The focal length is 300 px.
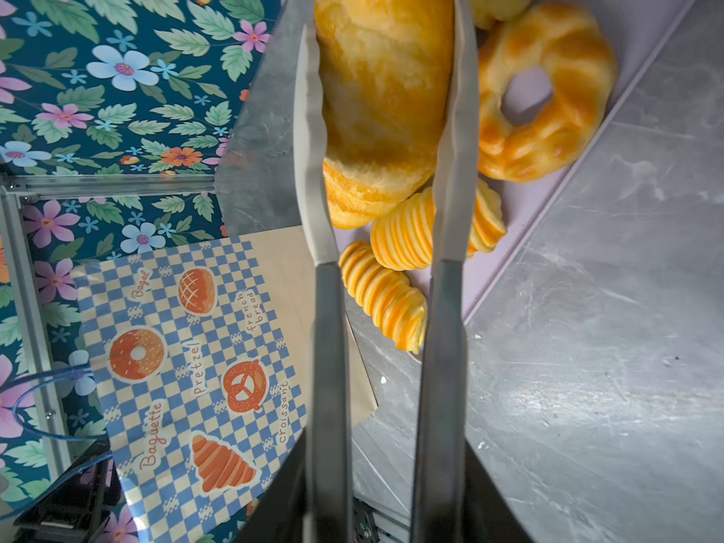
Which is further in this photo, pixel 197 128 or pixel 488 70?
pixel 197 128

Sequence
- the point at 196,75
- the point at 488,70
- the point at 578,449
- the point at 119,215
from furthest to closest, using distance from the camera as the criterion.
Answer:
the point at 119,215 → the point at 196,75 → the point at 578,449 → the point at 488,70

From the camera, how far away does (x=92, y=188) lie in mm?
741

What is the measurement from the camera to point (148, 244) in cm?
80.2

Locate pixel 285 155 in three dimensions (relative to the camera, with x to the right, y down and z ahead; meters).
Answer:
(-0.125, -0.183, 0.514)

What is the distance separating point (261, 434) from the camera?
0.355 meters

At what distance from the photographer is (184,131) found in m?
0.678

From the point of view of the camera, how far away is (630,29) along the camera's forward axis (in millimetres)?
168

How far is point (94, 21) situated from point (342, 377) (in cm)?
61.0

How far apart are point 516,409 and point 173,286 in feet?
1.242

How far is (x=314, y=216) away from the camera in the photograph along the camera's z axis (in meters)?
0.091

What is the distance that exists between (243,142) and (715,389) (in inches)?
28.68

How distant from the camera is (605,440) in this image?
0.226 metres

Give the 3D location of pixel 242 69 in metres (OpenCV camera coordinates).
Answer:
(-0.217, -0.348, 0.560)

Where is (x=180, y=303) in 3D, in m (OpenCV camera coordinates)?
(-0.202, 0.034, 0.355)

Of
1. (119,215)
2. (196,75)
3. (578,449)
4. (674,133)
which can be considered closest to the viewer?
(674,133)

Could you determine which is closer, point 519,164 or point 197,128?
point 519,164

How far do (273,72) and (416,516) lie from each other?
57.8cm

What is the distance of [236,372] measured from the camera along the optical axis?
0.361 metres

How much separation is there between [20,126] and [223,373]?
1.898 feet

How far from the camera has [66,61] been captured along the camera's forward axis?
0.467 m

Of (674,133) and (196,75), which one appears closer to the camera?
(674,133)

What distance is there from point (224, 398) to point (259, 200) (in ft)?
1.294
